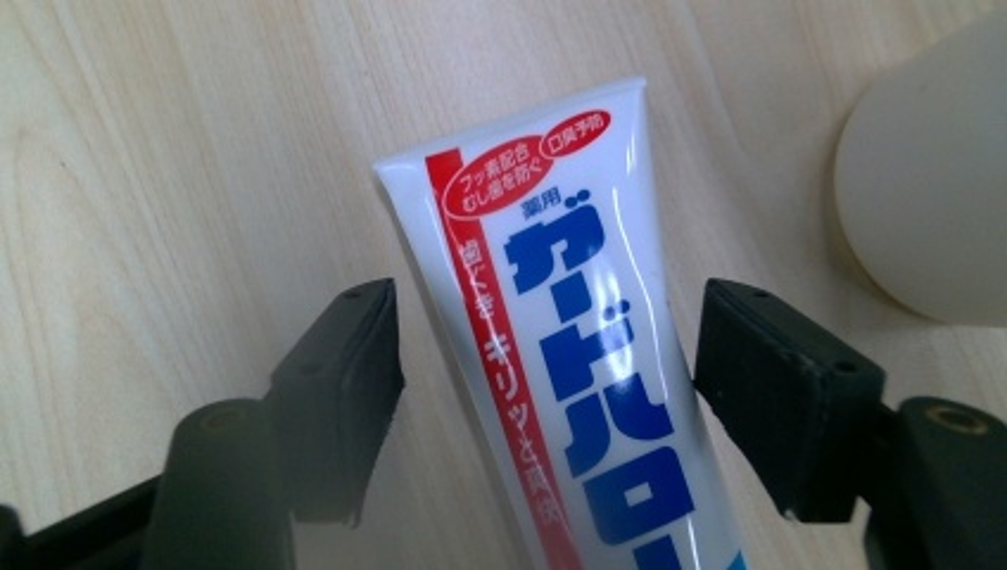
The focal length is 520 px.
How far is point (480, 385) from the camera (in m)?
0.105
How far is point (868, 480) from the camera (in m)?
0.065
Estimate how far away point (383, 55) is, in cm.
12.6
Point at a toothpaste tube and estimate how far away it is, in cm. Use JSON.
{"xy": [523, 195], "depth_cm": 10.6}
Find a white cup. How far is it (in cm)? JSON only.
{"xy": [920, 160], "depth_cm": 10.4}
